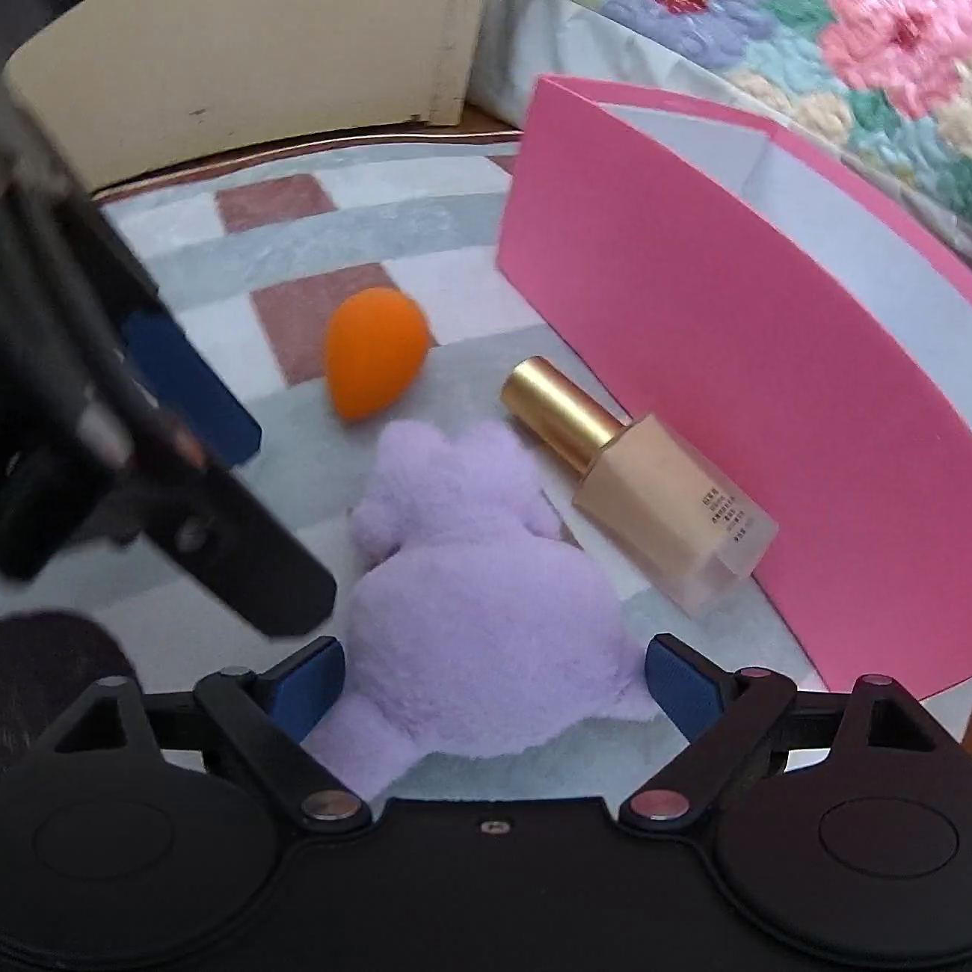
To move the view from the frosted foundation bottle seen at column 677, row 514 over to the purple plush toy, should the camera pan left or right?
left
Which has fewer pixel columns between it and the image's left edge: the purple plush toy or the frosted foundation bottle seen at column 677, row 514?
the purple plush toy
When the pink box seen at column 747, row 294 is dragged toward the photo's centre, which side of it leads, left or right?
left
